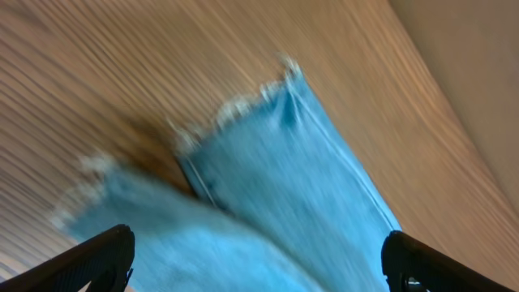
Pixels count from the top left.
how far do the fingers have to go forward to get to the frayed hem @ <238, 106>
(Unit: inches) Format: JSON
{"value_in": 5.6}

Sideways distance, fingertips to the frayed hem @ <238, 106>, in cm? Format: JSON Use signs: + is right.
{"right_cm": -1.8}

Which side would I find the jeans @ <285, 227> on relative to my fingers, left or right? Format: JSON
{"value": "right"}

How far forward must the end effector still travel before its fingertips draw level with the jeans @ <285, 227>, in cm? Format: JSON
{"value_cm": 11.3}

